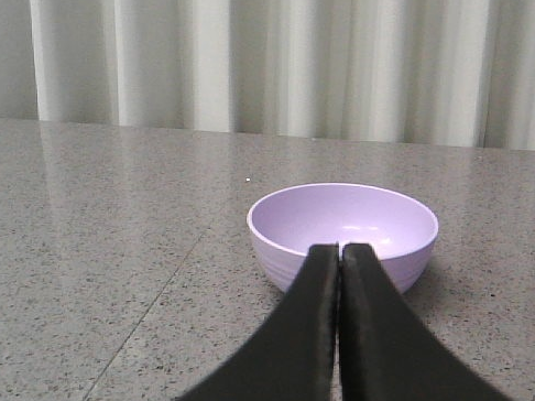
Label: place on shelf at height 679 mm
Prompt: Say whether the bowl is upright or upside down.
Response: The bowl is upright.

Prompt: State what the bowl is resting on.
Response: The bowl is resting on a speckled countertop.

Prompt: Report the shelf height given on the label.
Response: 679 mm

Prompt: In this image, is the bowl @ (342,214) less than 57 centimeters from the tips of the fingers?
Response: yes

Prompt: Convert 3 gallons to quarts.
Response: 12 quarts

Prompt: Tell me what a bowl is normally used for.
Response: Holding food or liquids

